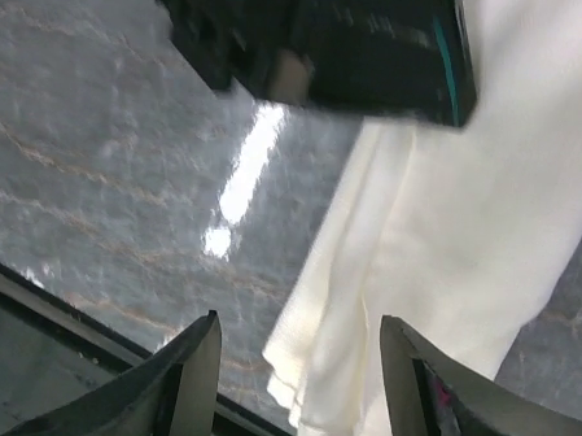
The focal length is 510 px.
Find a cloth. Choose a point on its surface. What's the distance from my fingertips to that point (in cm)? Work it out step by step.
Where the fingertips would meet: pixel (299, 328), depth ~ 14.9 cm
Cloth: pixel (451, 232), depth ~ 18.9 cm
Forward = object depth - fingertip depth = 18.9 - 14.9 = 4.0 cm
Right of the fingertips ~ 5.6 cm
Down from the fingertips ~ -3.0 cm
Straight-line distance = sqrt(forward**2 + right**2 + down**2) = sqrt(4.0**2 + 5.6**2 + (-3.0)**2) = 7.5 cm
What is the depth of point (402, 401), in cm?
11.5
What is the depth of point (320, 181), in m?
0.206
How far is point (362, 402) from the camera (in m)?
0.207
